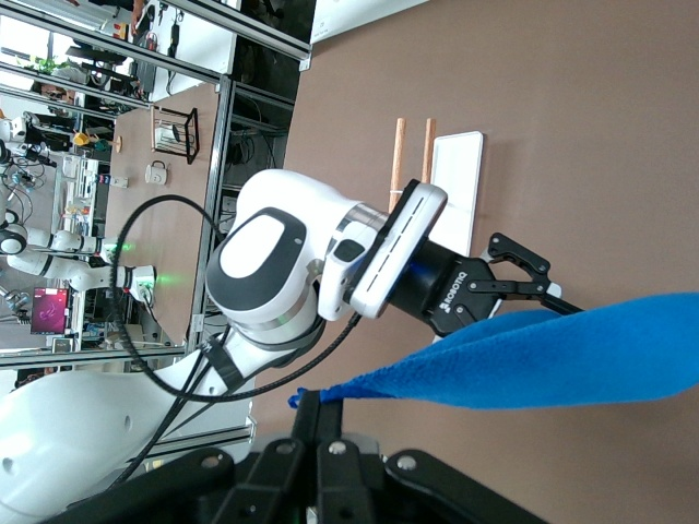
1. Which object, pixel (x=466, y=64) or pixel (x=102, y=459), has more distance to the camera?
Pixel (x=466, y=64).
2. Estimate how far from the lens pixel (x=437, y=95) is. Round it.
83 centimeters.
3. I want to know how far pixel (x=284, y=207) is from the camera. Round it.
42 centimeters.
4. Where along the depth axis is pixel (x=236, y=450), counting from the camera? Round it.
127 centimeters.
5. Depth of pixel (x=143, y=166) from the viewer? Round it.
274 centimeters.
